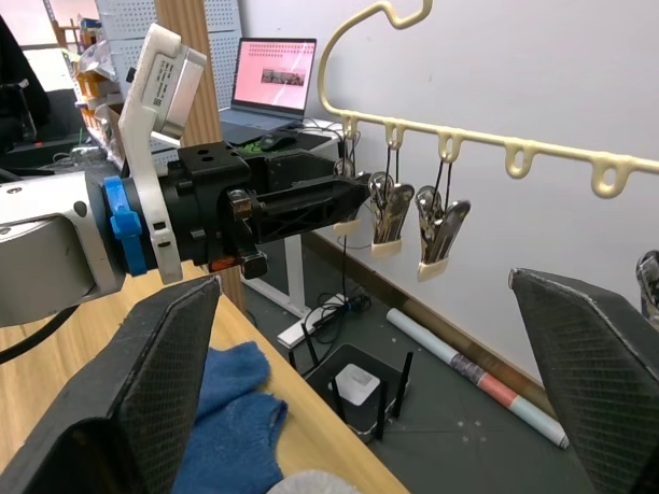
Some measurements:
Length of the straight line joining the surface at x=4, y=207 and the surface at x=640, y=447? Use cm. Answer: 22.2 centimetres
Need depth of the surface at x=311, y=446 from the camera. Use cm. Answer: 36.0 centimetres
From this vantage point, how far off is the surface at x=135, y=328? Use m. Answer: 0.073 metres
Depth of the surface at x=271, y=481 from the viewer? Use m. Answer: 0.327 metres
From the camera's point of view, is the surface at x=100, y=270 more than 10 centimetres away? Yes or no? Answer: yes
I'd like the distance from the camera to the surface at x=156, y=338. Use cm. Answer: 7.1 centimetres
